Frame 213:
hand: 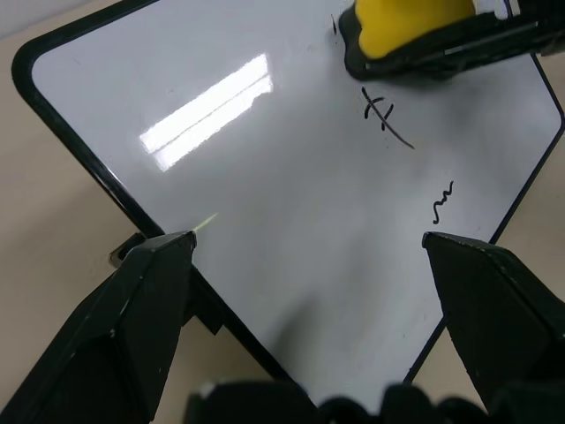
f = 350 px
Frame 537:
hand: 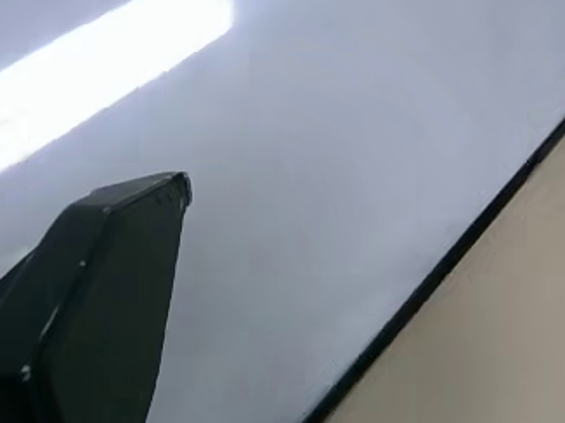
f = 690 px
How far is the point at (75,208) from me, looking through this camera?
82 mm
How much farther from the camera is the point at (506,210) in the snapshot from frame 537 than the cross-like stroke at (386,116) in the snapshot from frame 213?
54 mm
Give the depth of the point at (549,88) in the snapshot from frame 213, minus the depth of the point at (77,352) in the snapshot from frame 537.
182 mm
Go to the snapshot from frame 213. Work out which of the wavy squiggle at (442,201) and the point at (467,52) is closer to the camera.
the point at (467,52)
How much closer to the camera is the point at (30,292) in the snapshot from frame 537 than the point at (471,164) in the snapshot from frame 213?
129 mm
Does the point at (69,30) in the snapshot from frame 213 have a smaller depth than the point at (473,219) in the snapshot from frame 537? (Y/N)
Y
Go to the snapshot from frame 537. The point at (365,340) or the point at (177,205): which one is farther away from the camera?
the point at (365,340)
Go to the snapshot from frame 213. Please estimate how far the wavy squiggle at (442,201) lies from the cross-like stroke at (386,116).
54 mm
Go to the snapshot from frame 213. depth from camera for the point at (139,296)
66 mm
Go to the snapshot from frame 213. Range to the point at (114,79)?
114 mm
